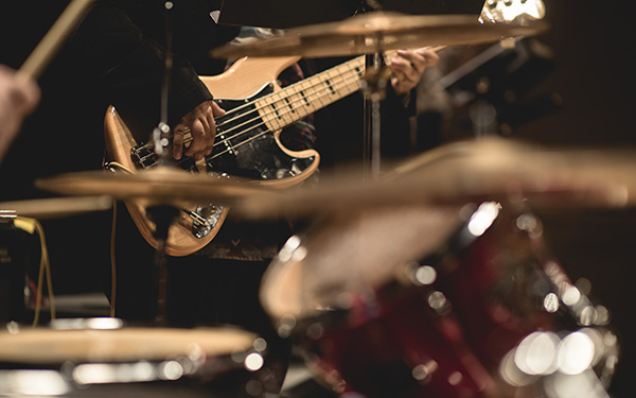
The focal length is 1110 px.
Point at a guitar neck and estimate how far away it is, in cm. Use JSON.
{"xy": [315, 92], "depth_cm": 210.9}
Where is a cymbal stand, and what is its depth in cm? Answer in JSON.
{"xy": [372, 107], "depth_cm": 181.0}
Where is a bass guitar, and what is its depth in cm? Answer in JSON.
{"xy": [237, 139], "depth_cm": 201.7}
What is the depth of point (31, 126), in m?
2.139
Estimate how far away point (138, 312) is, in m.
1.967
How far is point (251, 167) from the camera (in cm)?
201.8
